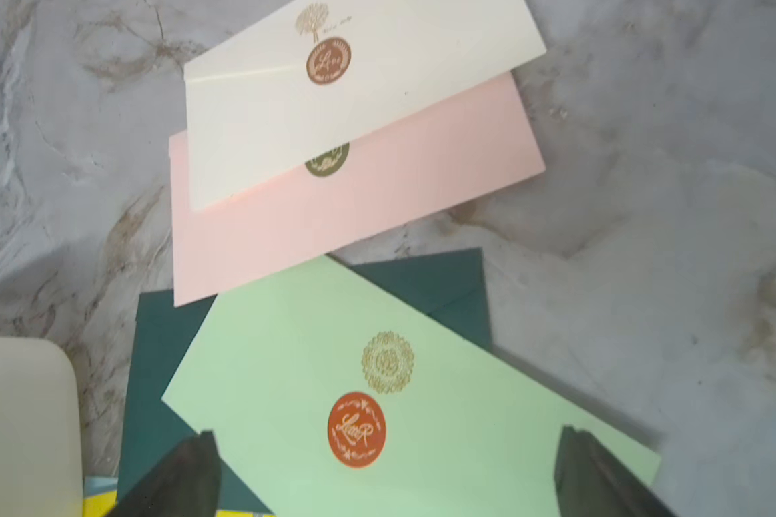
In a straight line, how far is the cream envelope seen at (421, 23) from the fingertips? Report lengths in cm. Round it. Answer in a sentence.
The straight-line distance between the gripper tips and the cream envelope seen at (421, 23) is 21 centimetres.
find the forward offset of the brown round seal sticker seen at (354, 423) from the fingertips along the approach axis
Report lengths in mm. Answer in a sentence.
In the pointing direction, the distance still to close between the jaws and the brown round seal sticker seen at (354, 423) is 86 millimetres.
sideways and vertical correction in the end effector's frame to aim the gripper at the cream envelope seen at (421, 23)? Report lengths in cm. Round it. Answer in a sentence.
The sideways and vertical offset from the gripper's axis to the cream envelope seen at (421, 23) is 2 centimetres right and 6 centimetres up.
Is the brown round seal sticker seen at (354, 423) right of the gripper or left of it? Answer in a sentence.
Relative to my fingers, the brown round seal sticker seen at (354, 423) is on my left.
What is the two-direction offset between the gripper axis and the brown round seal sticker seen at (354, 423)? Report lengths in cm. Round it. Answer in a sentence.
Aligning the claw with the brown round seal sticker seen at (354, 423) in gripper coordinates takes 2 centimetres left and 10 centimetres down.
